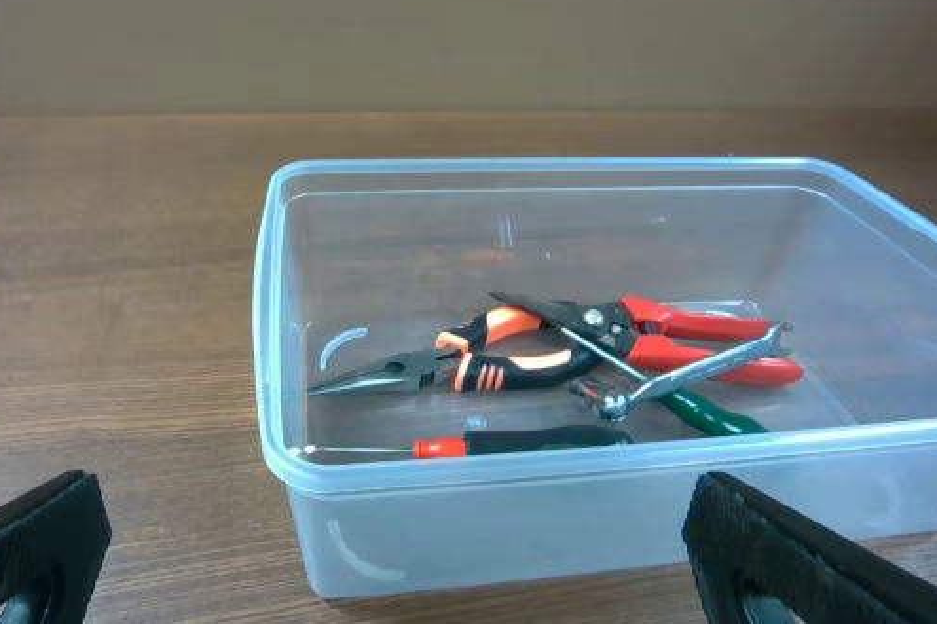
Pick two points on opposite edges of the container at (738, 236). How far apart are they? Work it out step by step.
True size: about 19.6 cm
Edges: (629, 160), (631, 566)
Size in the image = sqrt((631 - 629)^2 + (566 - 160)^2) = 406 px
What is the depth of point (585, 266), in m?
0.359
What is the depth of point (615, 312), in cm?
34.8
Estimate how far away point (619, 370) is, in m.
0.324
